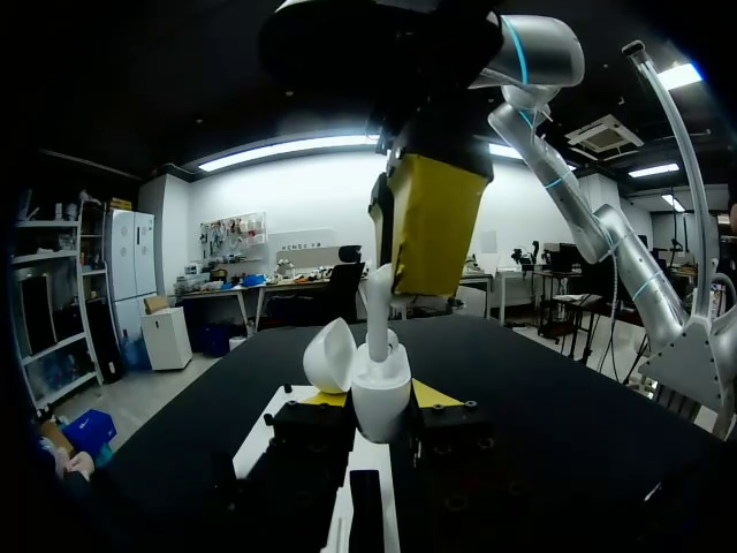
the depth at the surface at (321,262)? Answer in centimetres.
298.8cm
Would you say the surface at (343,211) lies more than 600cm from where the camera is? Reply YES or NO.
NO
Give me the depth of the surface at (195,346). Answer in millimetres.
2244mm
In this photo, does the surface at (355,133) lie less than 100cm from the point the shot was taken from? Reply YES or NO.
NO
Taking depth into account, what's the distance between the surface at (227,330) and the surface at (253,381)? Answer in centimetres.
257.6cm
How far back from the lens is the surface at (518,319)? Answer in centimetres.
313.7cm
